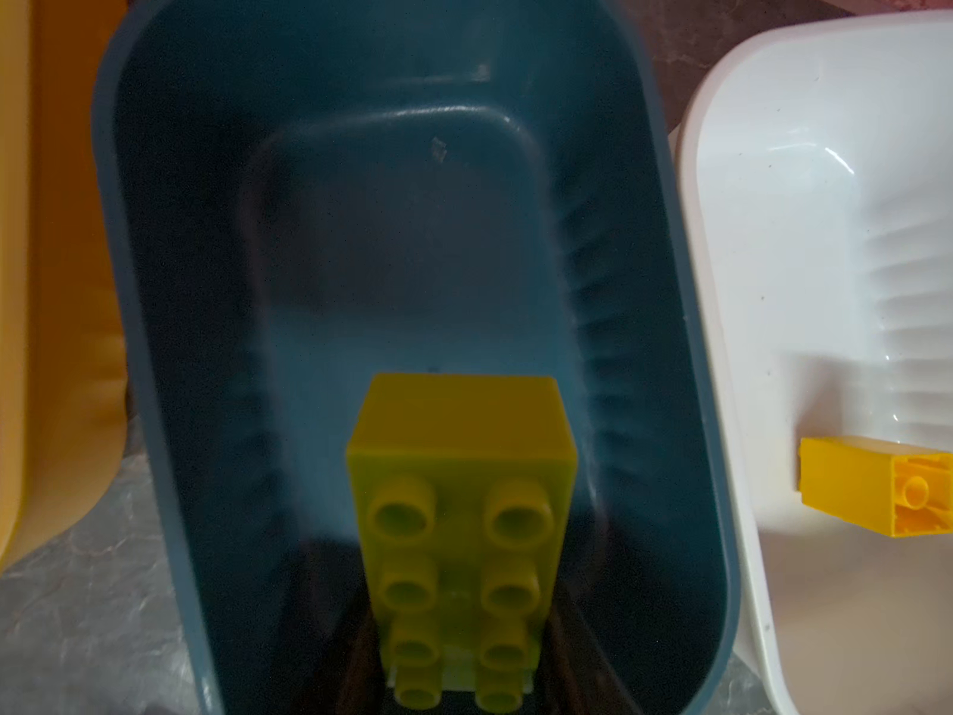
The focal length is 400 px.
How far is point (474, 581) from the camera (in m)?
0.07
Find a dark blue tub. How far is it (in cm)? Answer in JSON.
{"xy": [388, 187], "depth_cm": 17.7}
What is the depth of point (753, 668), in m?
0.14
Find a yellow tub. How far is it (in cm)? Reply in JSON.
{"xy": [6, 341], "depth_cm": 10.1}
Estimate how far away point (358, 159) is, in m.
0.17
